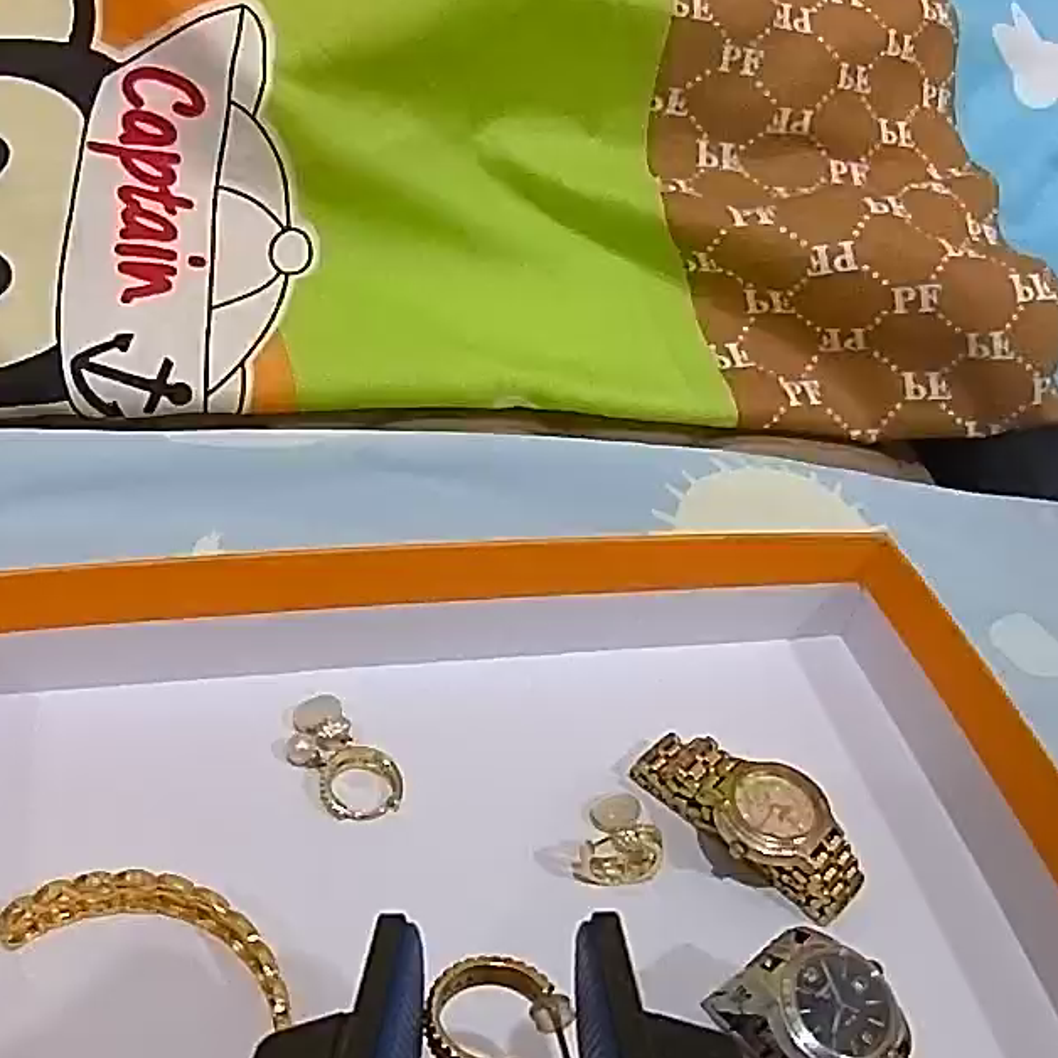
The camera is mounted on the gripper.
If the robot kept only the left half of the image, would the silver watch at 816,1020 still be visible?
no
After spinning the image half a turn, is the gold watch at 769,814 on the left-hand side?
yes
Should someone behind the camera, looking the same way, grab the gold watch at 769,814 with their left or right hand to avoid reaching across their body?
right
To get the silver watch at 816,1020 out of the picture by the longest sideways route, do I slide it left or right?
left
